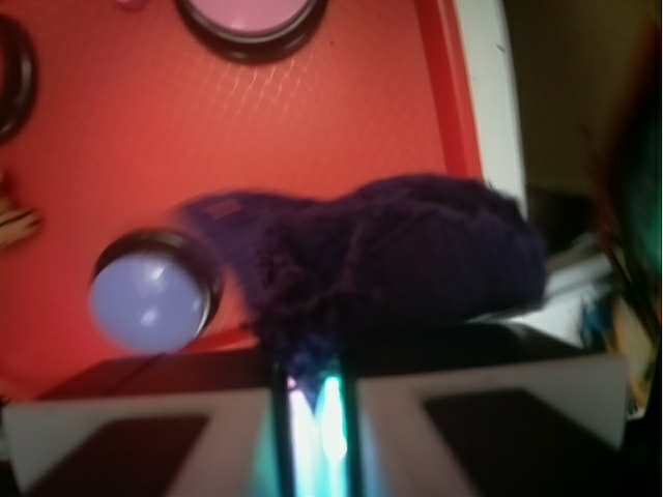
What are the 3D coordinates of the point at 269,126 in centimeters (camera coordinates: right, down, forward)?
(-2.7, -7.7, 20.7)

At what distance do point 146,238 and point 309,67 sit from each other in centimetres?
13.9

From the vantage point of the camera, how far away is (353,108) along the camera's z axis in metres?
0.208

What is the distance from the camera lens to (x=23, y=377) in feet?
0.813

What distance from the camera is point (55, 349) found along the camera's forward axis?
0.244 m

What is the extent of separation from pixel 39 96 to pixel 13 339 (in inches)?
7.03

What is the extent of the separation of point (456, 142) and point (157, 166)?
0.189 m

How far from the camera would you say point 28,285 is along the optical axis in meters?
0.226

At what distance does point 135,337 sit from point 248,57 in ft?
0.588

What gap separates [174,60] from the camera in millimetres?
189

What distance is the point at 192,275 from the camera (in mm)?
202

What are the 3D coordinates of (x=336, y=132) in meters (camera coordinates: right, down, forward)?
(0.013, -0.076, 0.212)

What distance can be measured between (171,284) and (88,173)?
0.089m

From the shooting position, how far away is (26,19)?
0.556 feet

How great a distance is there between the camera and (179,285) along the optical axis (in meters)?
0.200

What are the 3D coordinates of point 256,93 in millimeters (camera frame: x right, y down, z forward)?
(-35, -95, 200)

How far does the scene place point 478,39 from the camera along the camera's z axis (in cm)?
20.7

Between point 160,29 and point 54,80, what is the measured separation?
0.070 metres
